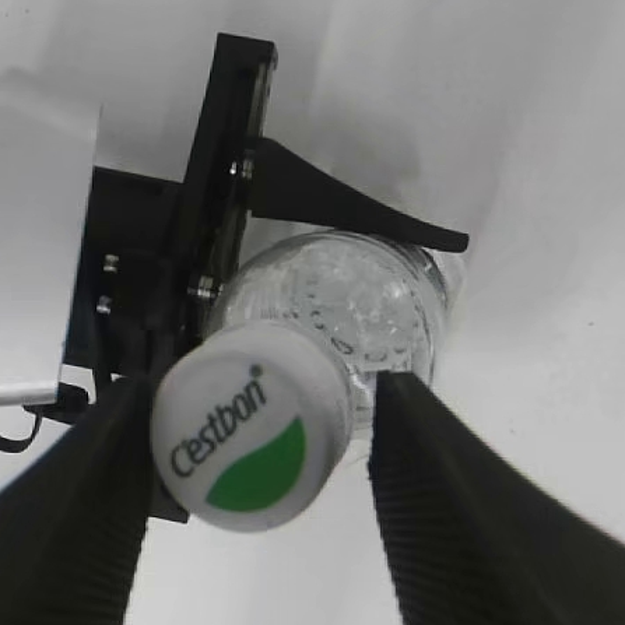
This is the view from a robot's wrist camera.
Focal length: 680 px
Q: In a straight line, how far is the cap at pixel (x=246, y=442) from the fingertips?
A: Around 16 millimetres, I'd say.
